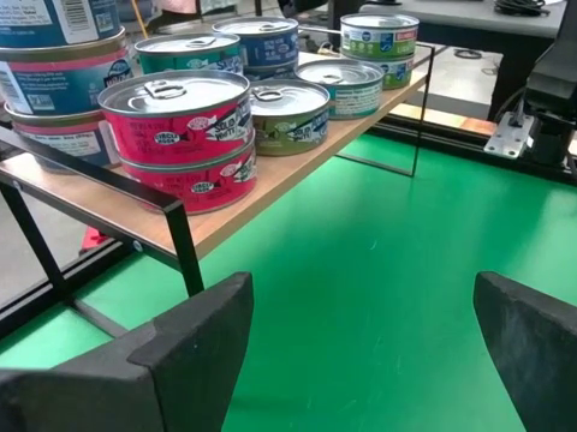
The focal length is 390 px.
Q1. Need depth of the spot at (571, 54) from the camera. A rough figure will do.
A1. Roughly 44 centimetres.

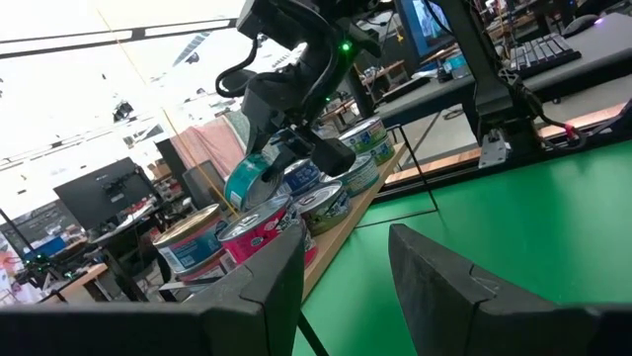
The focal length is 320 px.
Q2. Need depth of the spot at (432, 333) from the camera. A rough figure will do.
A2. Roughly 7 centimetres.

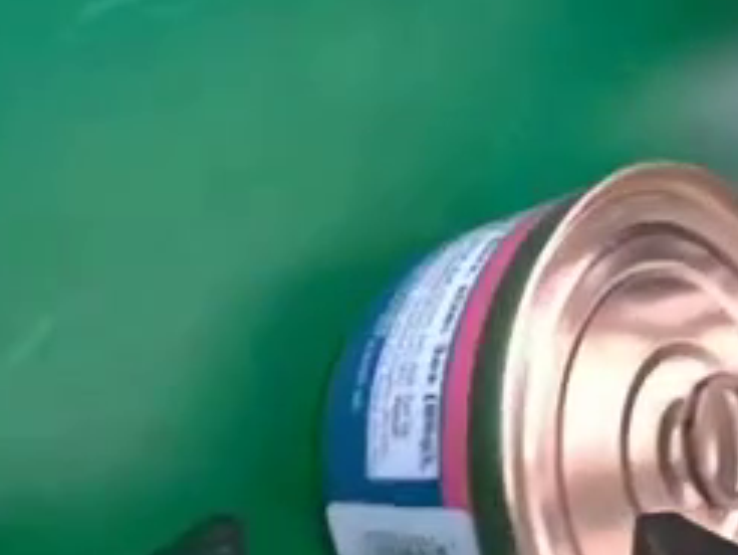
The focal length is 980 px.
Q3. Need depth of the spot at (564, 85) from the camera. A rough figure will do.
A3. Roughly 20 centimetres.

